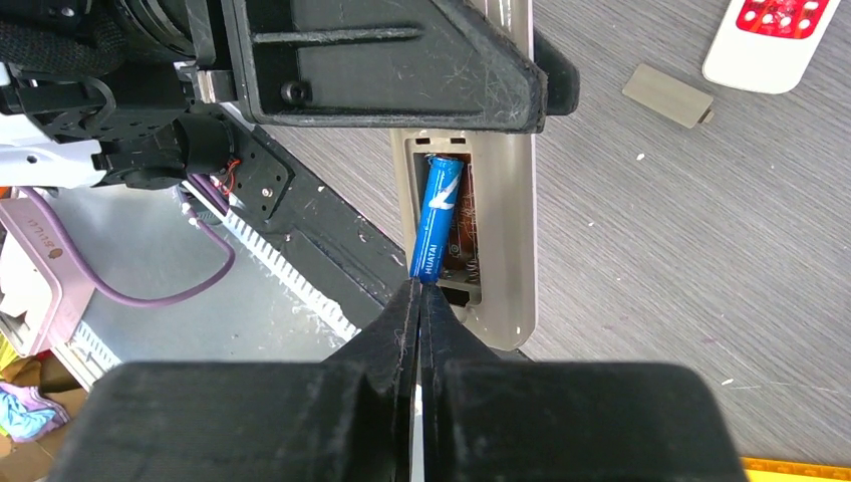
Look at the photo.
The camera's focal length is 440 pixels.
For the fingertips, which is closer: the red-and-white remote or the blue battery? Use a full sentence.

When the red-and-white remote and the blue battery are compared by distance to the fingertips, the closer is the blue battery.

